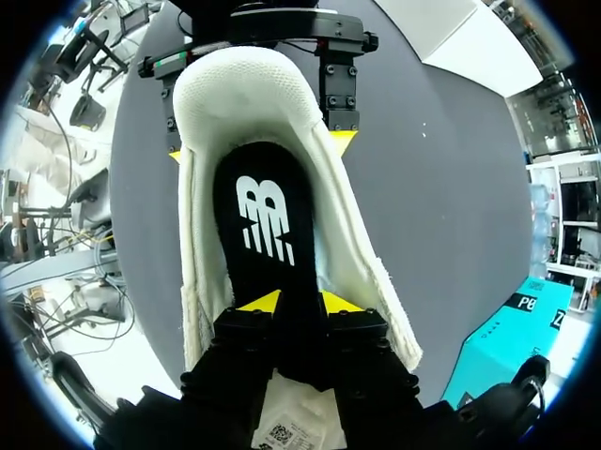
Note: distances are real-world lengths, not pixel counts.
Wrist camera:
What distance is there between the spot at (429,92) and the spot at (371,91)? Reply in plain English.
Around 9.1 cm, point to point.

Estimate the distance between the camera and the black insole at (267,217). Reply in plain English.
It's roughly 11.4 cm from the lens.

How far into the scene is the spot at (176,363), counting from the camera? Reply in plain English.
Roughly 15.1 cm from the viewpoint.

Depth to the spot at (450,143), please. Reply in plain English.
Close to 17.1 cm.

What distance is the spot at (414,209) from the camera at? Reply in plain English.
Roughly 16.7 cm.

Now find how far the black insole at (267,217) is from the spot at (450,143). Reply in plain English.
I'd say 22.0 cm.

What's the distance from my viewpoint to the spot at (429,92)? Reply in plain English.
The camera is 16.9 cm from the spot at (429,92).

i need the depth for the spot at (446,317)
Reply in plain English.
Its depth is about 17.6 cm.

